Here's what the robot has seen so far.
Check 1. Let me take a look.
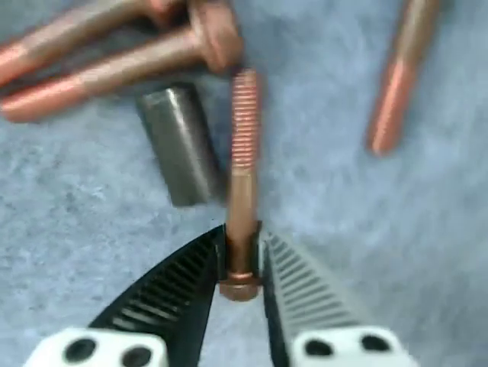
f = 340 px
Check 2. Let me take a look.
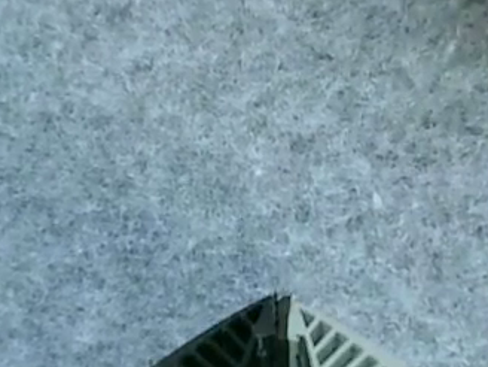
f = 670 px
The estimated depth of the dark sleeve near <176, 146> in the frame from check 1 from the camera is 93 millimetres.
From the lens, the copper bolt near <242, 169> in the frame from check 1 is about 102 millimetres away.
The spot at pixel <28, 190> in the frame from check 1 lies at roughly 115 millimetres from the camera.
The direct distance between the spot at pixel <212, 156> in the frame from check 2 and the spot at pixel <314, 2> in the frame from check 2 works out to 36 millimetres.
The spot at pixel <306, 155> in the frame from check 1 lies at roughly 107 millimetres from the camera.
